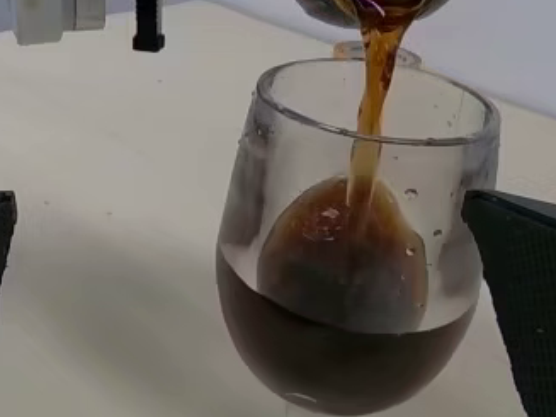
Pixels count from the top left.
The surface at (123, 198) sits 39.6 centimetres from the camera.
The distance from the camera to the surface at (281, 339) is 16.3 centimetres.
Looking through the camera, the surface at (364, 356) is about 15.9 centimetres away.
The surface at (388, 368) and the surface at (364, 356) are 0.7 centimetres apart.
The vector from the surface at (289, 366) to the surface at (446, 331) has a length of 3.6 centimetres.
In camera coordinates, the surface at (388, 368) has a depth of 16.1 centimetres.
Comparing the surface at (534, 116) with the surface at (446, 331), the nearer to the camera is the surface at (446, 331).
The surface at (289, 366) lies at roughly 16.5 centimetres from the camera.
